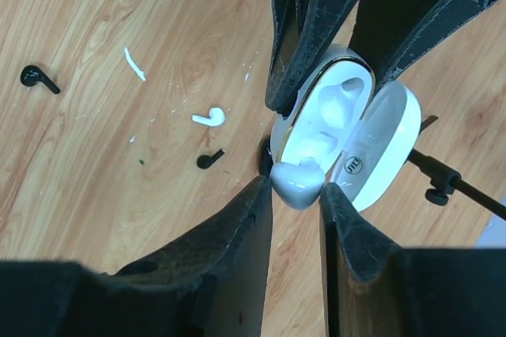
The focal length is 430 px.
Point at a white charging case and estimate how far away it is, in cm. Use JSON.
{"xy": [346, 132], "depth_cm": 15.6}
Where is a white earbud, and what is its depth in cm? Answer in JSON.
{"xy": [214, 120], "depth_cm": 43.1}
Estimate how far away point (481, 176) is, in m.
0.659
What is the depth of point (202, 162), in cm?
44.1
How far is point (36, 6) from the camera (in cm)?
33.9
